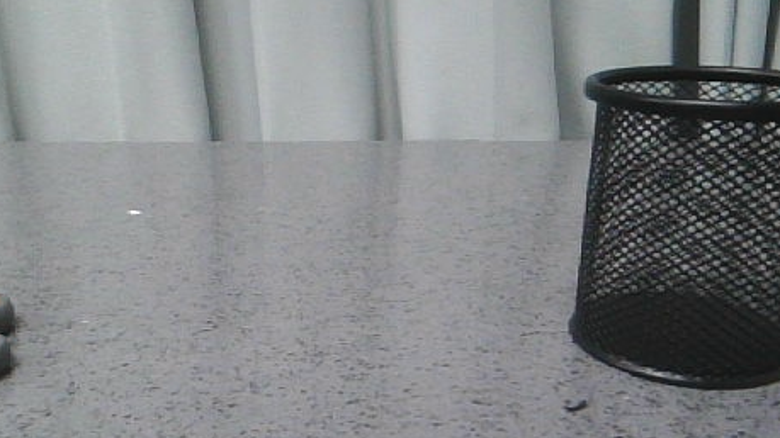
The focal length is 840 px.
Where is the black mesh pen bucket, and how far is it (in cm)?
(707, 189), 26.3 cm
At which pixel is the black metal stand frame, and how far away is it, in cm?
(685, 31), 76.5 cm
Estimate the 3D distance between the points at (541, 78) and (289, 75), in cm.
19.6
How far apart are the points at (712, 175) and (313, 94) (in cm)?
44.8
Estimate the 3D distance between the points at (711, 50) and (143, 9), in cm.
44.2
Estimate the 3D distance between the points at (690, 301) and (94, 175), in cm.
57.5
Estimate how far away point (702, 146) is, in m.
0.260
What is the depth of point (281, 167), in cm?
68.0
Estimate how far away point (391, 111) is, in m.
0.720
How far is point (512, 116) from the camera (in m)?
0.661
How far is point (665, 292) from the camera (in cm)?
28.0
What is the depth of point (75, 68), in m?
0.694
